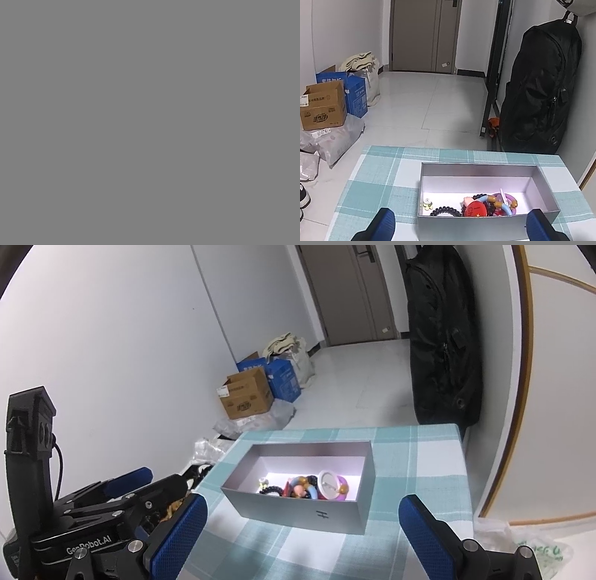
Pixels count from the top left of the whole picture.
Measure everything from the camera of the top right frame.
Is the grey open box @ (486, 232) at less than 10 centimeters from the camera? Answer: No
Judging from the image, how far is the grey open box @ (486, 232) from the black backpack @ (542, 91)? Answer: Looks like 40.0 centimeters.
Which is the closer of the two, the closed door @ (427, 2) or the black backpack @ (542, 91)? Answer: The closer one is the black backpack.
Along the viewing direction, how far away is pixel (397, 99)? Answer: Roughly 173.1 centimeters.
